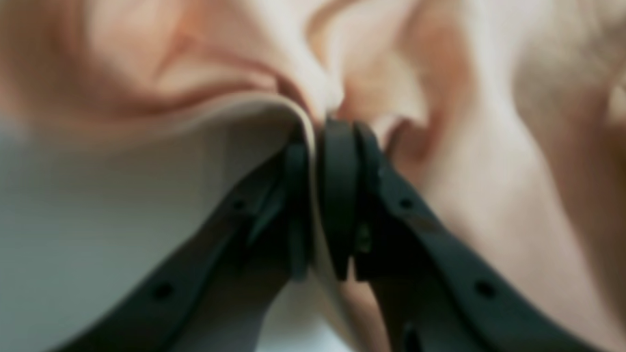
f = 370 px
Which one is less deep in the scene, the point at (586,3) or the point at (52,222)?
[A] the point at (586,3)
[B] the point at (52,222)
[B] the point at (52,222)
